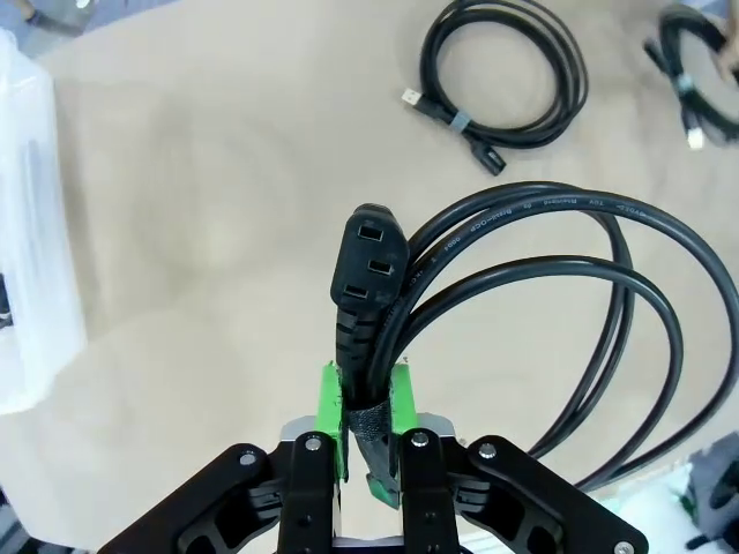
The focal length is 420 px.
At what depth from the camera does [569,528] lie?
7.2 cm

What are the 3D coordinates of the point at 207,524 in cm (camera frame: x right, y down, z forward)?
(-3.8, 5.6, 8.2)

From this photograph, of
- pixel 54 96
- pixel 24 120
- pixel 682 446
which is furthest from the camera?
pixel 682 446

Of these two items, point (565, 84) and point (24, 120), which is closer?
point (24, 120)

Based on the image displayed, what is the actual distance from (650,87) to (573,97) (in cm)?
12.4

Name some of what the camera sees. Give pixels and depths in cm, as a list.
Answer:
- wrists [504,81]: 33.5 cm
- three-hole plug [366,260]: 12.1 cm

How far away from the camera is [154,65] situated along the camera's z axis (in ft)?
1.02

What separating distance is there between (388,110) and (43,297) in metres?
0.33

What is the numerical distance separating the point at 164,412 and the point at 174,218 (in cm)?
18.7

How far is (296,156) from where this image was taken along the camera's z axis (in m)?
0.34

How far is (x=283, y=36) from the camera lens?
31.6cm

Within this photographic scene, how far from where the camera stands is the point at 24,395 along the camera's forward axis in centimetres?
23.8

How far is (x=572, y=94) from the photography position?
32.8cm

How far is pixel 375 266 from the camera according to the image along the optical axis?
0.407 feet

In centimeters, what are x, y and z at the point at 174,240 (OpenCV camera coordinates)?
(-17.0, -3.8, 33.8)

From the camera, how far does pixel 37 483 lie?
367 millimetres

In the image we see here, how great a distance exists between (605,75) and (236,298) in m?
0.42
